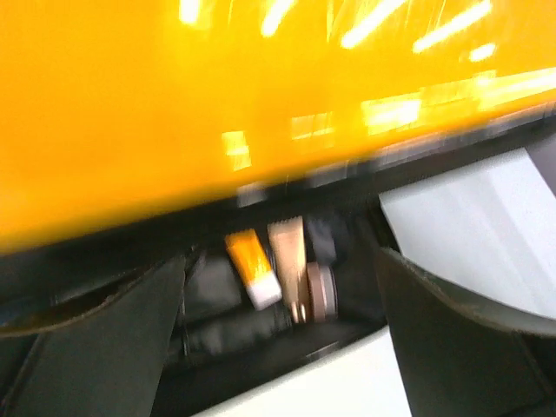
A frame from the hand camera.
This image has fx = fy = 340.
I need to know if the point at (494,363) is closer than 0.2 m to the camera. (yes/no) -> Yes
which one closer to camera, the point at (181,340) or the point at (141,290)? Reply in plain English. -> Should be the point at (141,290).
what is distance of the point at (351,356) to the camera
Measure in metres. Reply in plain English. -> 0.443 m, roughly.
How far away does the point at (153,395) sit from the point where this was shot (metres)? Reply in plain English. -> It's about 0.109 m away.
